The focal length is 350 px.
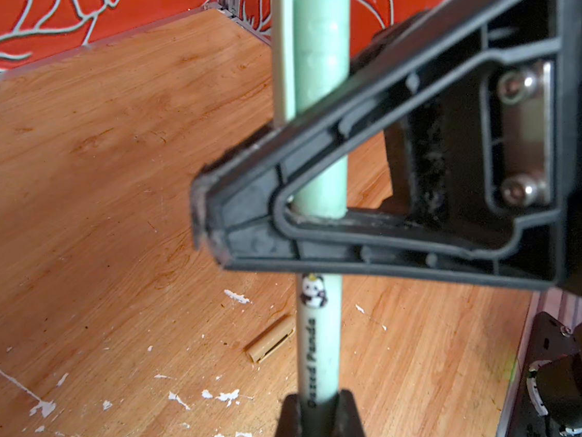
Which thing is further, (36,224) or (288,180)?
(36,224)

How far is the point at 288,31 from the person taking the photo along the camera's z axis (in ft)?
0.234

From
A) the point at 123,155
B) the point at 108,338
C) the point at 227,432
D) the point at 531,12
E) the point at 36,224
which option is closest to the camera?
the point at 531,12

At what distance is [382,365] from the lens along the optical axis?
0.370 meters

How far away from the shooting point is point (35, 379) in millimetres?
308

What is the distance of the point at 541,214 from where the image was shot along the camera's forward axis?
0.239ft

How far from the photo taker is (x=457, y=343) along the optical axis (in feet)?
1.314

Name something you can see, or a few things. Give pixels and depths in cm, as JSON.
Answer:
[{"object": "beige cap", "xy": [266, 344], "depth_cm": 35.7}, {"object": "pale mint pen", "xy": [315, 344], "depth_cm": 8.1}, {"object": "mint cap", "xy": [310, 49], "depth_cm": 7.0}, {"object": "table", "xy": [23, 235], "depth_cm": 37.1}]

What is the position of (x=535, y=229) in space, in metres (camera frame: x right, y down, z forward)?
(0.056, 0.002, 0.077)

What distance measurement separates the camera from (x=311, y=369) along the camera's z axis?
0.083m

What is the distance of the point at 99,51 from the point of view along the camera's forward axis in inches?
21.46

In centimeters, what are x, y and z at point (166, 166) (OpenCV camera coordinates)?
(-15.6, -6.2, 45.4)

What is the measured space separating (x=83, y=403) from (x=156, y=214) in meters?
0.185

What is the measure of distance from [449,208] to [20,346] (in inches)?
14.71

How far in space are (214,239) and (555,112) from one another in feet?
0.236

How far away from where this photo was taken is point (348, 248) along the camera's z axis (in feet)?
0.246

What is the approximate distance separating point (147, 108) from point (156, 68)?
0.088m

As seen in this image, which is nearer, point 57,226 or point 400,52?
point 400,52
